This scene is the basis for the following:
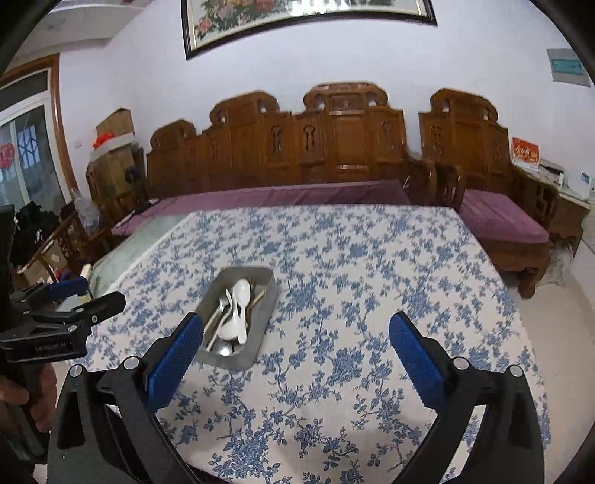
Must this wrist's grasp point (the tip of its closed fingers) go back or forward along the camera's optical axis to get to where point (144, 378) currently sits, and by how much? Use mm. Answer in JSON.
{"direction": "back", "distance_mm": 66}

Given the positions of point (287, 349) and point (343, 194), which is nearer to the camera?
point (287, 349)

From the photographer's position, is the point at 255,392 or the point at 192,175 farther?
the point at 192,175

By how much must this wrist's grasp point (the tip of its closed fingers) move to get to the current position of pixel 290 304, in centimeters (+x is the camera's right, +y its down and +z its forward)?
(-1.1, 6.7, 31.2)

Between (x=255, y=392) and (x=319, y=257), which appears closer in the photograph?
(x=255, y=392)

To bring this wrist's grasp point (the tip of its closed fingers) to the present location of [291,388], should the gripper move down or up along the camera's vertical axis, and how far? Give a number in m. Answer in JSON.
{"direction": "down", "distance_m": 0.165}

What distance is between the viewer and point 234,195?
1.418 metres

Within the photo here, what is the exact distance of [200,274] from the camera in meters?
0.561

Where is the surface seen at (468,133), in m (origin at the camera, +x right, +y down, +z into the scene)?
(1.089, -0.746, 0.999)

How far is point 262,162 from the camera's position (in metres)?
1.443

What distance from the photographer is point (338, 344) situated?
351mm

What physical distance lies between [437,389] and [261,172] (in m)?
1.545

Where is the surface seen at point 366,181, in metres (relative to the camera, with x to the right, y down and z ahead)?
(0.430, -0.426, 1.310)

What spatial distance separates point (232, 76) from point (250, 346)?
66.63 inches

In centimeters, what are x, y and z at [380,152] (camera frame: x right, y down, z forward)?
(50.9, -60.0, 123.0)

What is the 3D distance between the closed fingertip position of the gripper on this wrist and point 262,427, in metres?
0.240

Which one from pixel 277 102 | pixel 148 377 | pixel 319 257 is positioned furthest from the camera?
pixel 277 102

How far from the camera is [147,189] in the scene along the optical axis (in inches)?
69.38

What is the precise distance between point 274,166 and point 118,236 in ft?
4.112

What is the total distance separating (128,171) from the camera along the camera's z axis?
1447mm

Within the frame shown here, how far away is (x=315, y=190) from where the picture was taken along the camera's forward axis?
49.58 inches

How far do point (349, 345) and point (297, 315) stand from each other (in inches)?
4.60

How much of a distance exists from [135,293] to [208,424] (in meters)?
0.446

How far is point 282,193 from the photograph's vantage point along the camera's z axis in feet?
4.299

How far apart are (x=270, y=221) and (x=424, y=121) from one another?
1.169m

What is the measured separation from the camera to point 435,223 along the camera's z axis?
0.622 m

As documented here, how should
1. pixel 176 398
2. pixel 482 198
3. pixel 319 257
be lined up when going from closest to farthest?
pixel 176 398 < pixel 319 257 < pixel 482 198
